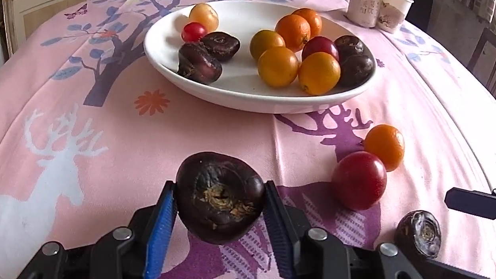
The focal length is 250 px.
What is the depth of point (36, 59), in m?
0.283
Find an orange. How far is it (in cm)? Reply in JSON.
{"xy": [385, 140], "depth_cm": 15.0}
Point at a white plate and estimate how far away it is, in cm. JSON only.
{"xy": [236, 13], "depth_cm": 33.6}
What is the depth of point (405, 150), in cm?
17.7
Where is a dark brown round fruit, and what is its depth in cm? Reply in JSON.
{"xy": [218, 191], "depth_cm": 10.9}
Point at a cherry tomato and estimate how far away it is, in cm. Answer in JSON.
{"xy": [194, 31], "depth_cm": 26.6}
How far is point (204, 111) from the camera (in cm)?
20.8
